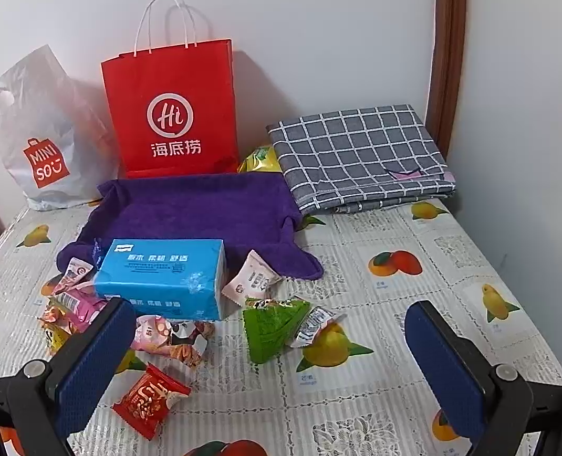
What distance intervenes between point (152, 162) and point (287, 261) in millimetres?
336

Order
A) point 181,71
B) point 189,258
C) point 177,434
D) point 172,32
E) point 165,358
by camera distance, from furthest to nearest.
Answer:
1. point 172,32
2. point 181,71
3. point 189,258
4. point 165,358
5. point 177,434

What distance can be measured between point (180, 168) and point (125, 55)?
0.799 feet

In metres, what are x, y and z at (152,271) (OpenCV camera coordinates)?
(-0.149, 0.051, 0.354)

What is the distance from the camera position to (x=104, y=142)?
1.826 feet

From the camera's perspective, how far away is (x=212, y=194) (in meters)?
0.587

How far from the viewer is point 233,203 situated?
0.565m

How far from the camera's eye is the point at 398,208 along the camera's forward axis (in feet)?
1.833

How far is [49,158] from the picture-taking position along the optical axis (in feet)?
1.623

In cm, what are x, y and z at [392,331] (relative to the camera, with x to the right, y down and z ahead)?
(13.2, 12.4, 35.3)

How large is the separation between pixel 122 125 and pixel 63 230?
22.6 cm

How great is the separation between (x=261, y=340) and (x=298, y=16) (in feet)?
1.925

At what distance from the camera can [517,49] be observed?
0.403 m

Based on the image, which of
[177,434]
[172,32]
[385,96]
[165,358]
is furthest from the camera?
[385,96]

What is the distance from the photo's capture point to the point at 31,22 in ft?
1.435

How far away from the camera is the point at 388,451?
23.9cm

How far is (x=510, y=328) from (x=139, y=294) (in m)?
0.467

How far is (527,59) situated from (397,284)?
46.4cm

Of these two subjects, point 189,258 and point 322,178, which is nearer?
point 189,258

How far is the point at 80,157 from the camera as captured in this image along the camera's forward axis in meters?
0.509

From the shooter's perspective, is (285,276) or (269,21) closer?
(285,276)

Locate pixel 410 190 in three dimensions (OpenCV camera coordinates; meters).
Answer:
(0.237, -0.066, 0.554)

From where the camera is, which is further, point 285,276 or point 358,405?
point 285,276
